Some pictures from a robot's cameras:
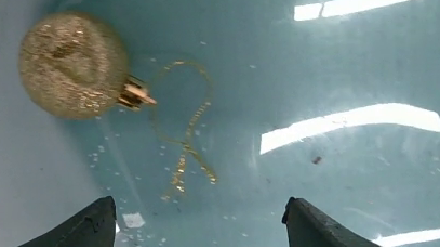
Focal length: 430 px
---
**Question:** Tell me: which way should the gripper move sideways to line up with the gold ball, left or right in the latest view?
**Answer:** Left

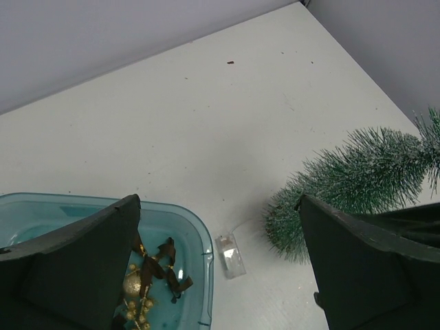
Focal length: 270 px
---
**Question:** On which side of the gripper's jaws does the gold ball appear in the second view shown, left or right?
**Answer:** Left

